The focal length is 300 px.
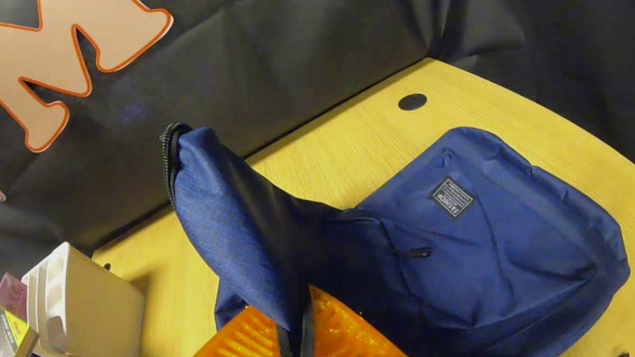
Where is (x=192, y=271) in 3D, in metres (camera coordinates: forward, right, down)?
(0.427, -0.202, 0.176)

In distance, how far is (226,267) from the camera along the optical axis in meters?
0.111

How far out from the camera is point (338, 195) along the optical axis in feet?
1.379

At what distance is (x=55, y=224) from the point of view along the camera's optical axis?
46.3cm

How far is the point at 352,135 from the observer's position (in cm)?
49.3

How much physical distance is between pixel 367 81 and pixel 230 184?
472 millimetres

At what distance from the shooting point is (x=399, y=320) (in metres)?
0.209

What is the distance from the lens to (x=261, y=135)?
1.735 ft

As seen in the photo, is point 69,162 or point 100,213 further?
point 100,213

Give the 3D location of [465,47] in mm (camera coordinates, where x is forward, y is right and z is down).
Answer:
(488, 310, -300)

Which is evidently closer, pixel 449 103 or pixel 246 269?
pixel 246 269

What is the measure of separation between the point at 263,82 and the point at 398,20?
0.283 metres

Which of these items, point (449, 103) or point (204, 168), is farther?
point (449, 103)

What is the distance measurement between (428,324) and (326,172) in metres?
0.311

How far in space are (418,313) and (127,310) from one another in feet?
1.488

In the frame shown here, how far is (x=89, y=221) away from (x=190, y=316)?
37.6cm

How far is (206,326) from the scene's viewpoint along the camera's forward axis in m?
0.332

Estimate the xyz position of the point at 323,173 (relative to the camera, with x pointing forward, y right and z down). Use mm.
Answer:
(462, 10, -8)

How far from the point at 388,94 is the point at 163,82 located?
401 millimetres

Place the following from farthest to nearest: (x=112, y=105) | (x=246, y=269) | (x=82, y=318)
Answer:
(x=112, y=105)
(x=82, y=318)
(x=246, y=269)

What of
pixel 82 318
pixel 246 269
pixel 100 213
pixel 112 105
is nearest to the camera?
pixel 246 269

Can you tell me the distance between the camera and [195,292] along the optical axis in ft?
1.276

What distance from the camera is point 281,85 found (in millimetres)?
472
